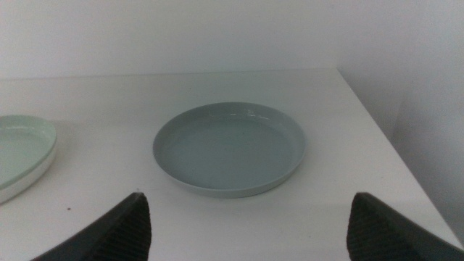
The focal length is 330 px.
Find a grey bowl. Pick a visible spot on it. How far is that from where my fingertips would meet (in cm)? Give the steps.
Where the fingertips would meet: pixel (250, 217), depth ≈ 11.9 cm
Grey bowl: pixel (228, 148), depth ≈ 40.6 cm
Forward = object depth - fingertip depth = 40.6 - 11.9 = 28.7 cm
Right of the fingertips ≈ -1.1 cm
Down from the fingertips ≈ -0.9 cm
Straight-line distance = √(forward² + right² + down²) = √(28.7² + (-1.1)² + (-0.9)²) = 28.7 cm
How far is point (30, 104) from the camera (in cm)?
52.2
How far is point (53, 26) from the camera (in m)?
0.575
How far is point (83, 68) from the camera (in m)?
0.618
